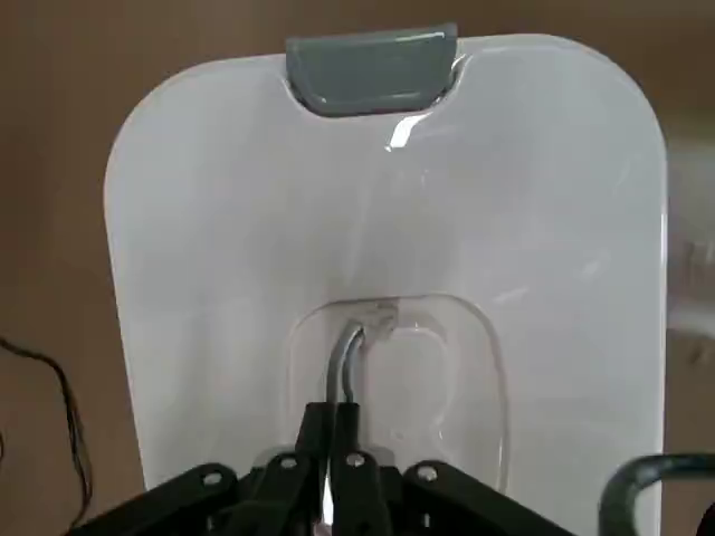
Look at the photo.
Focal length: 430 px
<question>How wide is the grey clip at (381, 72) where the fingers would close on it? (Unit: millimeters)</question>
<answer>To grasp the grey clip at (381, 72), the gripper must open about 26 mm.</answer>
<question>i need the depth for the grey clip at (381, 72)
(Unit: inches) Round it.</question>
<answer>The grey clip at (381, 72) appears at a camera distance of 6 in.</answer>
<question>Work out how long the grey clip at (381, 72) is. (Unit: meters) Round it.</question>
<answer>The physical length of the grey clip at (381, 72) comes to roughly 0.06 m.</answer>
